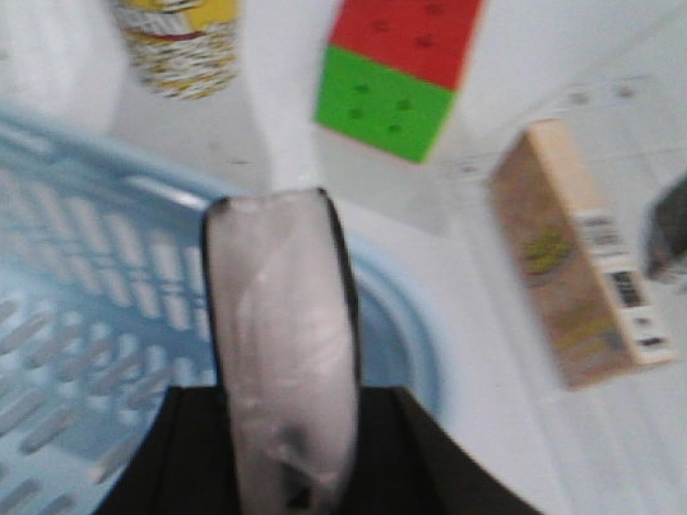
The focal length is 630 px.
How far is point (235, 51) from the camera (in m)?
0.467
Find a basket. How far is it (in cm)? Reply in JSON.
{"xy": [40, 316], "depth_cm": 40.6}
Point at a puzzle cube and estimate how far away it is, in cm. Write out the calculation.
Pixel: (397, 52)
Edge pixels: (330, 37), (460, 81)
Size in pixels = √((460 - 330)² + (81 - 37)²) = 137 px
Actual size ≈ 8.6 cm
Depth = focal length · actual size / size in pixels = 630 · 8.6 / 137 = 39.5 cm
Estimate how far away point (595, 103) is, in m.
0.501
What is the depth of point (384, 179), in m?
0.470
